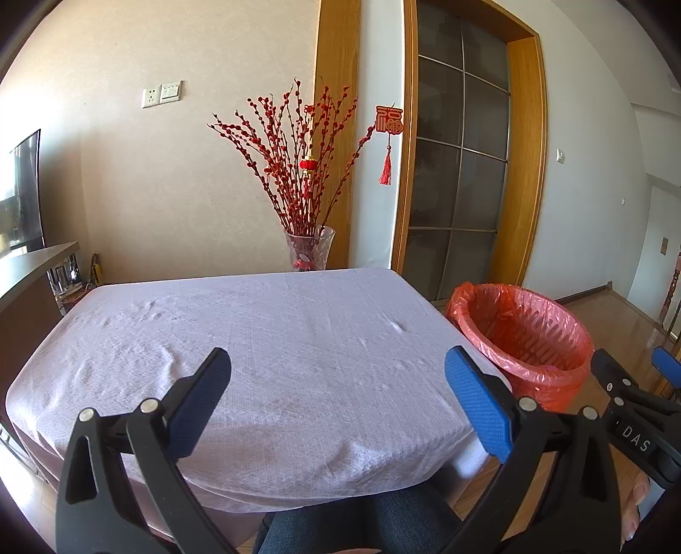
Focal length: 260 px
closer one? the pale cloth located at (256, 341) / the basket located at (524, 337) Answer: The pale cloth.
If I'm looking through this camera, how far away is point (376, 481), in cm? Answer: 18.2 cm.
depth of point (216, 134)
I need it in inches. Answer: 30.8 in.
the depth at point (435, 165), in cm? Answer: 130.7 cm.
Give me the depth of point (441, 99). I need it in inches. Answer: 44.8 in.
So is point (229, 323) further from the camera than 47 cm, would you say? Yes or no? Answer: No.
